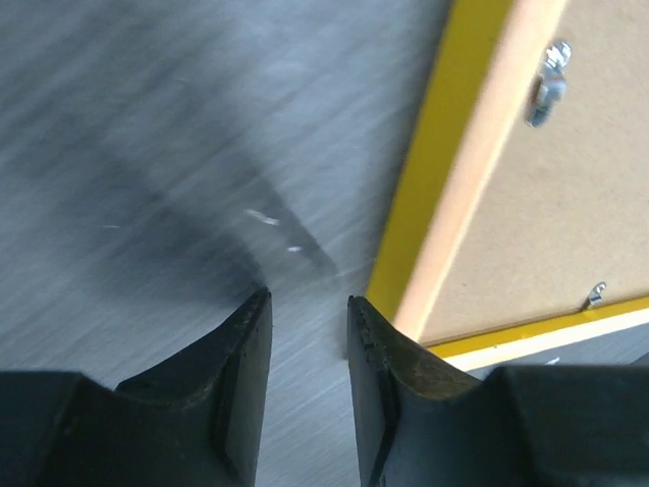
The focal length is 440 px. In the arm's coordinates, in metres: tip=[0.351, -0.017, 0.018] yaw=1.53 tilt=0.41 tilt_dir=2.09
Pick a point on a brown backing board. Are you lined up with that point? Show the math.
Brown backing board: pixel (612, 206)
Spot straight below the gripper: (302, 291)
Offset right in the image ≈ 0.136 m
Offset up in the image ≈ 0.007 m
Image right, in the arm's axes = (cos(yaw), sin(yaw)) = (cos(1.53), sin(1.53)) = (0.041, 0.999)
Image up, in the arm's axes = (-sin(yaw), cos(yaw)) = (-0.999, 0.041)
Move = offset right × image right + offset up × image up = 0.136 × (0.041, 0.999) + 0.007 × (-0.999, 0.041) = (-0.001, 0.136) m
New position = tip + move = (0.351, -0.017) + (-0.001, 0.136) = (0.350, 0.119) m
Distance to move = √((-0.001)² + 0.136²) = 0.136 m
Lined up (within 0.02 m)? 0.136 ≥ 0.02, so no
